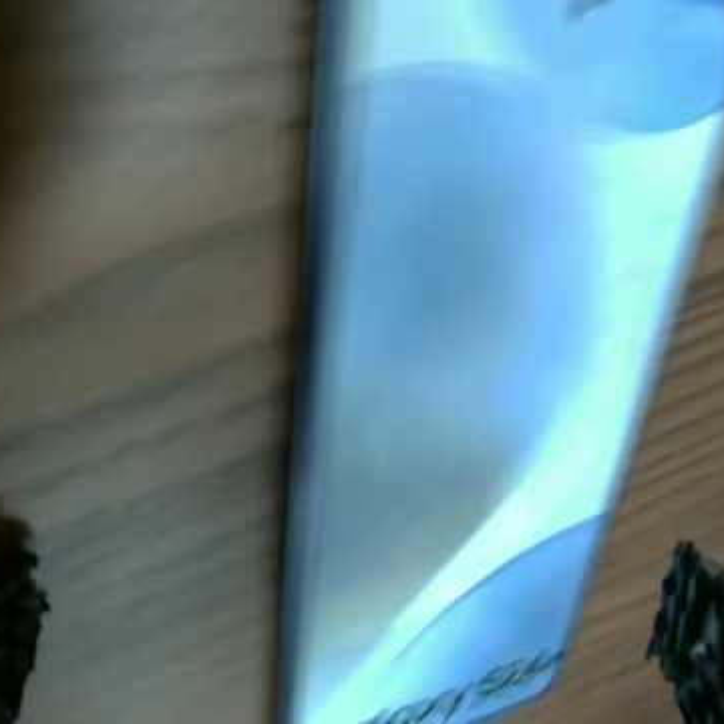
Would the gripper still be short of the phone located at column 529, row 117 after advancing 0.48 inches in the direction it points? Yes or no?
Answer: yes
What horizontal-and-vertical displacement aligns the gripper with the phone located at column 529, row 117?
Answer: 1.2 inches right, then 2.5 inches up
